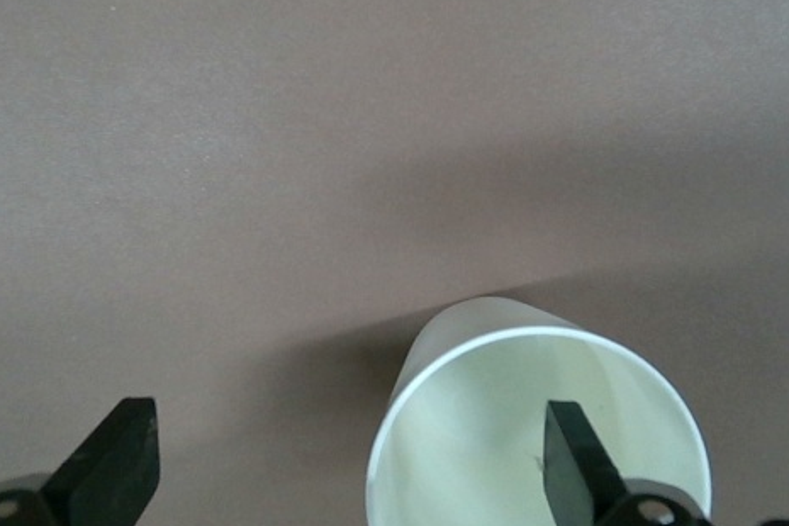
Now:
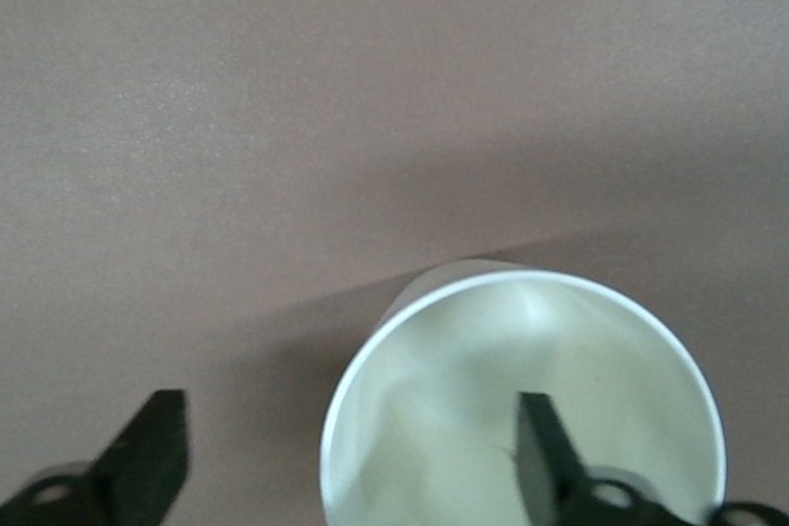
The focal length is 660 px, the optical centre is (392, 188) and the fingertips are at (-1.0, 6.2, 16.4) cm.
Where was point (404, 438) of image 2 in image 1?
[431, 456]
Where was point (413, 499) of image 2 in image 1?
[440, 512]
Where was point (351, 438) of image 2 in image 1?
[393, 461]
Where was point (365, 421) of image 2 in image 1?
[403, 447]
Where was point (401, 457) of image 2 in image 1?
[429, 474]
